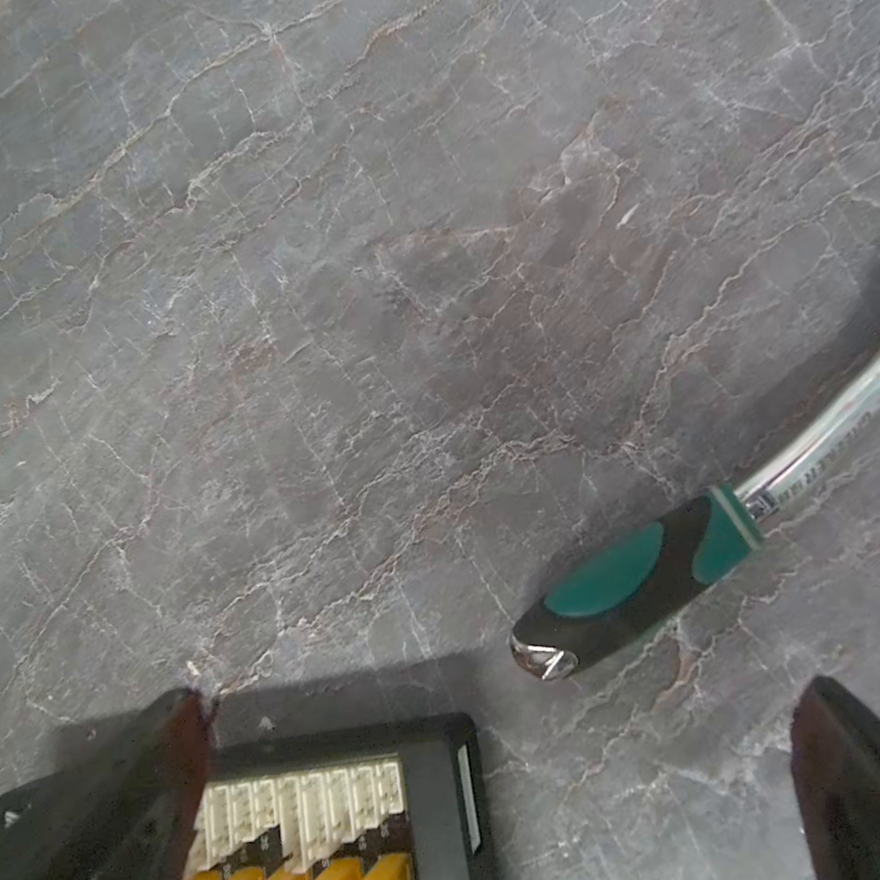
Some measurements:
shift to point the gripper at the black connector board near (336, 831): 3.9 centimeters left, 6.6 centimeters down
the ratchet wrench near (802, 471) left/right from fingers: 7.1 centimeters right
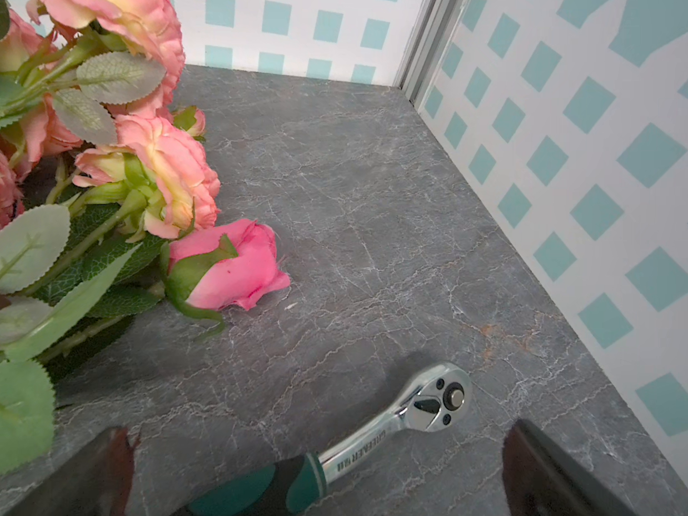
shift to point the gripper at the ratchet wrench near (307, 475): 0.3 centimeters left, 5.7 centimeters down
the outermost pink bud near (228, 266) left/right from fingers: 4.2 centimeters left
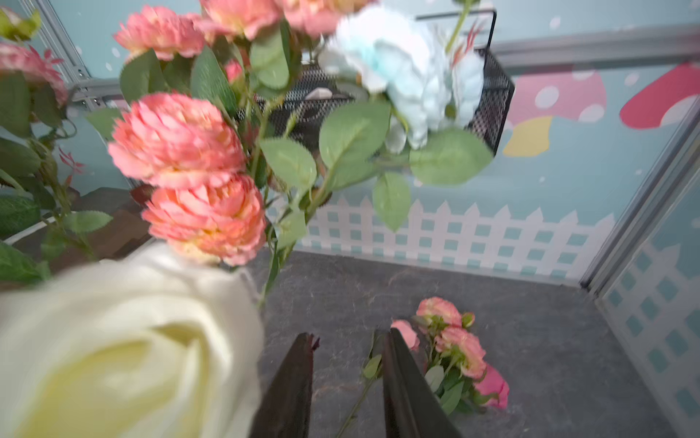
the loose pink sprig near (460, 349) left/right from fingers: 18.5 centimeters right
